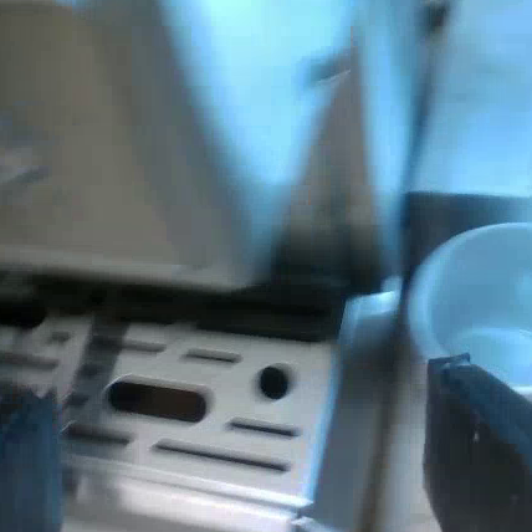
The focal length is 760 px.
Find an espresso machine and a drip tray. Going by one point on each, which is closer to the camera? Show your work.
Espresso machine: at (110, 188), depth ≈ 16.8 cm
Drip tray: at (188, 390), depth ≈ 37.3 cm
Comparison: 16.8 < 37.3
Closer: espresso machine
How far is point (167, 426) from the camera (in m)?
0.364
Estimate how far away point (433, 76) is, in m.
0.428
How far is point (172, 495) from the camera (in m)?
0.347
